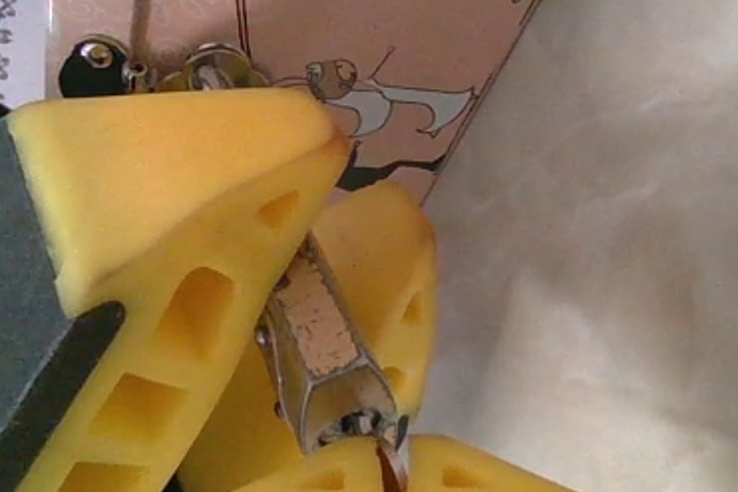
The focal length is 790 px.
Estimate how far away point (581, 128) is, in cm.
12.9
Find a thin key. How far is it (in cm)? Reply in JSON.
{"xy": [386, 463], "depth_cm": 8.3}
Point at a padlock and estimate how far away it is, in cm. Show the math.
Position in the image: (321, 355)
Edges: (275, 385), (363, 339)
Apparent span = √((363 - 275)² + (385 - 339)²) = 99 px
True span ≈ 1.3 cm
Distance = focal length × true span / apparent span = 790 × 1.3 / 99 = 10.4 cm
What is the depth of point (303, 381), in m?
0.10
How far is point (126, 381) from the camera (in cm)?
8.9
